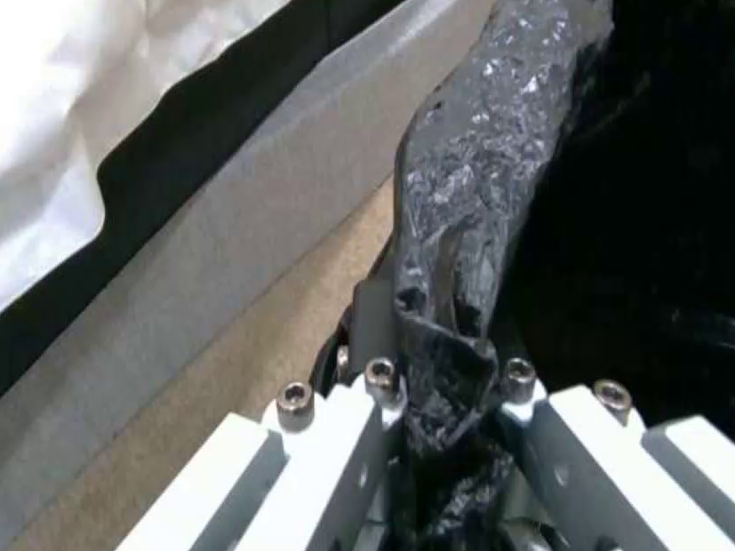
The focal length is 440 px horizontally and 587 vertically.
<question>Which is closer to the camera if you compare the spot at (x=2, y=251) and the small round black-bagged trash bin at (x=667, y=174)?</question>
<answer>The small round black-bagged trash bin at (x=667, y=174)</answer>
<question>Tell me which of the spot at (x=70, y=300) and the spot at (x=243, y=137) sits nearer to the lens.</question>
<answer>The spot at (x=70, y=300)</answer>
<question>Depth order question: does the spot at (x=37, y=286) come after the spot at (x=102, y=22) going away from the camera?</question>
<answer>Yes</answer>
